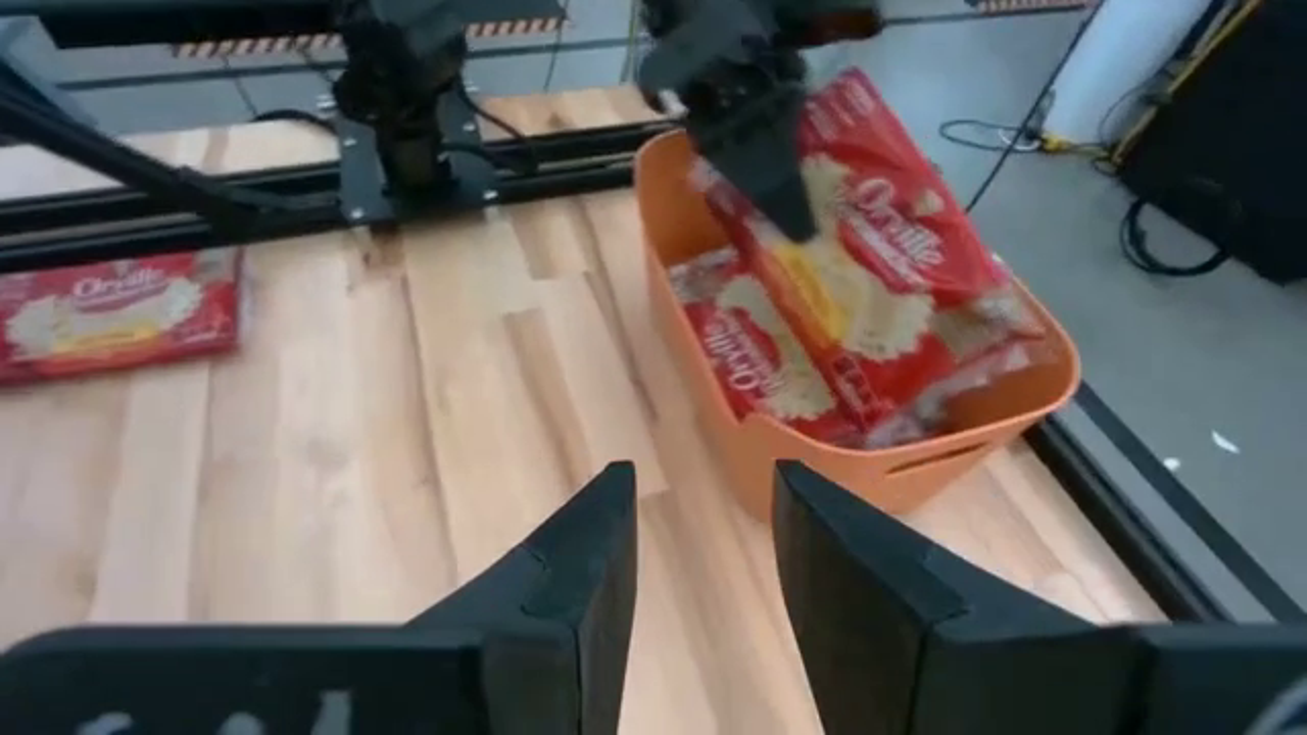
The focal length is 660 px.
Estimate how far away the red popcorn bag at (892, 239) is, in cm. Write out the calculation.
Actual span ≈ 11.4 cm
Edges: (781, 314), (952, 199)
Span in pixels = √((952 - 781)² + (314 - 199)²) = 206 px
Depth = focal length × actual span / span in pixels = 660 × 11.4 / 206 = 36.5 cm
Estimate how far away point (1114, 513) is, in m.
0.41
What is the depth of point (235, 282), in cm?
48.0
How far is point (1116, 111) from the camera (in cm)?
227.4
